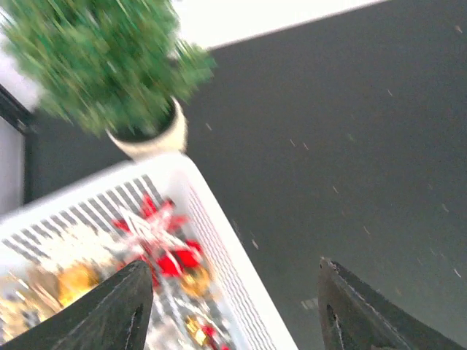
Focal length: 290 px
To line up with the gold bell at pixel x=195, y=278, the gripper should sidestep left.
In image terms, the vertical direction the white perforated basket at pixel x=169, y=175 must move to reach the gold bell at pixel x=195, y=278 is down.
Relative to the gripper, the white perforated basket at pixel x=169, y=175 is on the left.
